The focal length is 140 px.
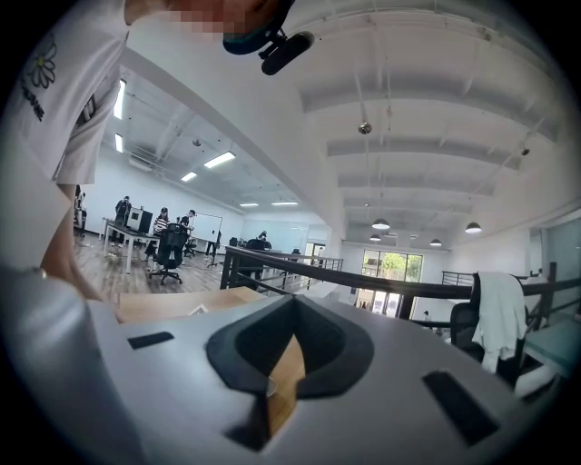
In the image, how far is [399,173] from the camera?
10.257 ft

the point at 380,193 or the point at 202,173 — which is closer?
the point at 380,193

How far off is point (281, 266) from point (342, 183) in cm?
402.7

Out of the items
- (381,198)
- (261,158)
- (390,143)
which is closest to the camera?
(261,158)

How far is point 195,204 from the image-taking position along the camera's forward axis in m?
4.483

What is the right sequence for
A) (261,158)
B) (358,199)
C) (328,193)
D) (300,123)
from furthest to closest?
(358,199) → (328,193) → (300,123) → (261,158)

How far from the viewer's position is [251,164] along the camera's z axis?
3.900 metres

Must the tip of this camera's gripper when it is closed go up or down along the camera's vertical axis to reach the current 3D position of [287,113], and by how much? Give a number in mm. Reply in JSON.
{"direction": "up", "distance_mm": 1778}

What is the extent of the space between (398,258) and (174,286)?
7.083m

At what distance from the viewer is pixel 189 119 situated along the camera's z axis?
82.00 inches

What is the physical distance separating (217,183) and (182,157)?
1.703 metres

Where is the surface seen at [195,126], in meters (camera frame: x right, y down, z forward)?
(-2.279, -2.355, 2.330)

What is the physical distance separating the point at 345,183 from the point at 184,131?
4.797 meters

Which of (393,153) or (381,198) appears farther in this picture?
(381,198)

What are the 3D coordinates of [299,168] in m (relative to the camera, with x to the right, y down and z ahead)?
(0.089, -1.023, 2.233)

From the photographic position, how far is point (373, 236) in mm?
5357

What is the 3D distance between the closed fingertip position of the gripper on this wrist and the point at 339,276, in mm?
808

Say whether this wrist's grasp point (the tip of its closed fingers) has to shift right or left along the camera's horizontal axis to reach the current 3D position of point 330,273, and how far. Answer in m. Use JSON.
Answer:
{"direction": "right", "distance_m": 0.246}

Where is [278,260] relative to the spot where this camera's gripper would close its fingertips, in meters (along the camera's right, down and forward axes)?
(-0.116, 0.198, 0.945)

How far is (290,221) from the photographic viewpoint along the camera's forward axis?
536.2cm

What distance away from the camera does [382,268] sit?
16.486 ft

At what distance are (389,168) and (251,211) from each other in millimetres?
5250

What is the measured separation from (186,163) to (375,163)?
6.077m

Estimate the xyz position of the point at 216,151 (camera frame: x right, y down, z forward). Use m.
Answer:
(-2.163, -2.151, 3.235)

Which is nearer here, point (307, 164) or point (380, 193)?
point (307, 164)

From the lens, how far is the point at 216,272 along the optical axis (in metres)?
3.503

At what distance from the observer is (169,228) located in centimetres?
188.0
